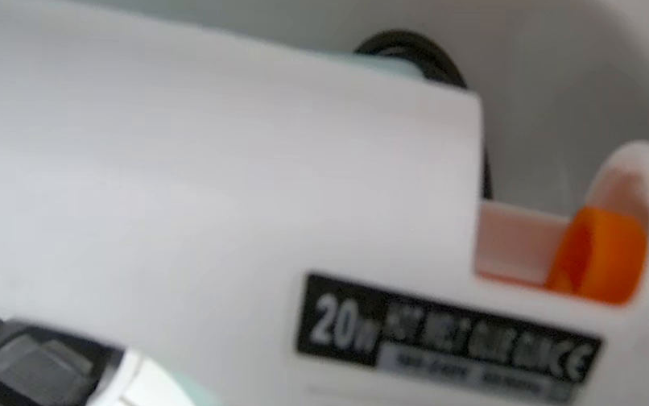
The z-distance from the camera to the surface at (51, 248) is 2 inches.
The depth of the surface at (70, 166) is 2 inches.
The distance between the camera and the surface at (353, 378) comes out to 2 inches.
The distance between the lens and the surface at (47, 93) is 2 inches.
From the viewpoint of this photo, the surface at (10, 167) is 2 inches away.
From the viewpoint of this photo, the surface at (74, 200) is 2 inches away.
